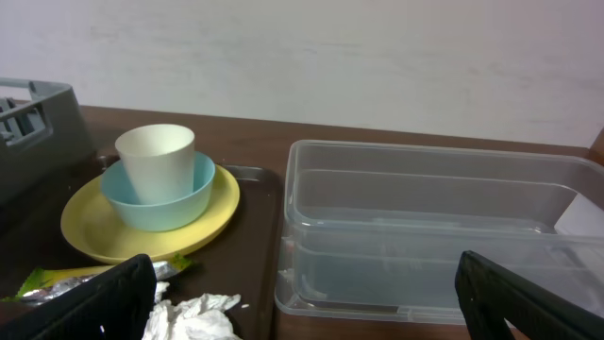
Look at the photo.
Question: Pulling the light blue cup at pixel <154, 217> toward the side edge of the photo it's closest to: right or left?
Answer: left

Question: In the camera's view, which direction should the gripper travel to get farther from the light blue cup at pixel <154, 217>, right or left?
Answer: right

